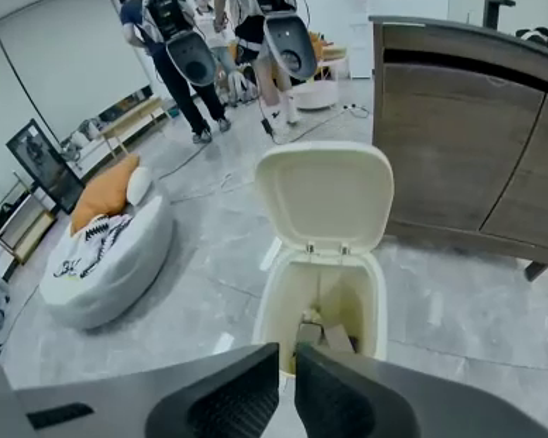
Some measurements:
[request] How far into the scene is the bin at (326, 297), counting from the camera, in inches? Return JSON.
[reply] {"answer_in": 22.6}
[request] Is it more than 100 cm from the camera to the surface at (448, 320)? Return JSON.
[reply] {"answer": false}
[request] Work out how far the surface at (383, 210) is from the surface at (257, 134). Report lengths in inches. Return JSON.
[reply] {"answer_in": 69.5}
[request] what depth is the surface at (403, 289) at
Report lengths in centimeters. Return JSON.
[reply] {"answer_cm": 67.4}
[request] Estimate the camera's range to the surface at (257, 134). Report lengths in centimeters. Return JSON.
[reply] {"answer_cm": 185.5}
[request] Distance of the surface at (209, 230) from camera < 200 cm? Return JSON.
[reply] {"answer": true}
